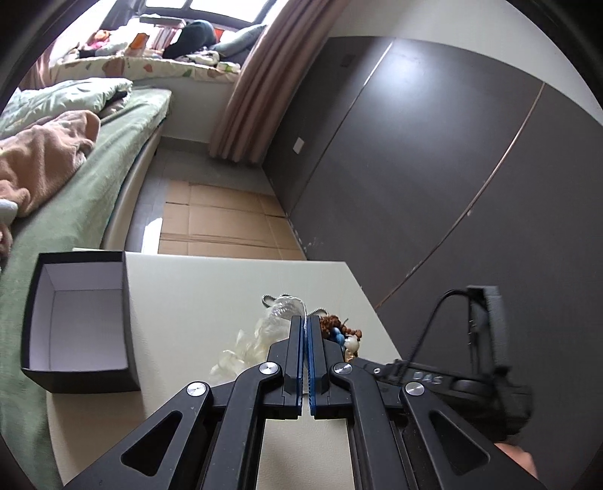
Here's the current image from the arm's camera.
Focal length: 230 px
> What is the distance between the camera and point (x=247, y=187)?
138.7 cm
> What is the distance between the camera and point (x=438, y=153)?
57.7 cm
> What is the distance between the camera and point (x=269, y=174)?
157.0 cm
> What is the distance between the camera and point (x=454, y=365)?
50.7 cm
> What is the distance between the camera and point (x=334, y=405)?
6.7 cm
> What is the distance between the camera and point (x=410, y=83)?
62.4 cm
